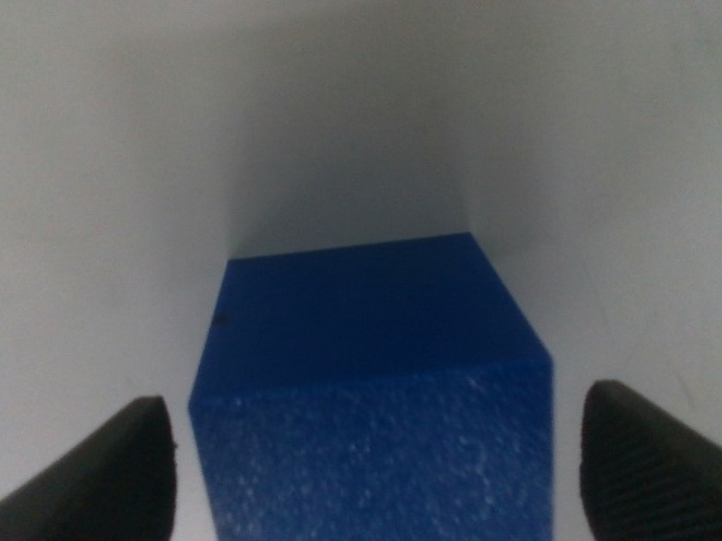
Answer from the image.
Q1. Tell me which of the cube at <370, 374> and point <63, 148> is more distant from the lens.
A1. Point <63, 148>, by depth.

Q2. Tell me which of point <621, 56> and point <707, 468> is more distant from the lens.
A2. Point <621, 56>, by depth.

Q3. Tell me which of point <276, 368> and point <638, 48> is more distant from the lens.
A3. Point <638, 48>, by depth.

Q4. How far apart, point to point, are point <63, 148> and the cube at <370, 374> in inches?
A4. ~2.9 in

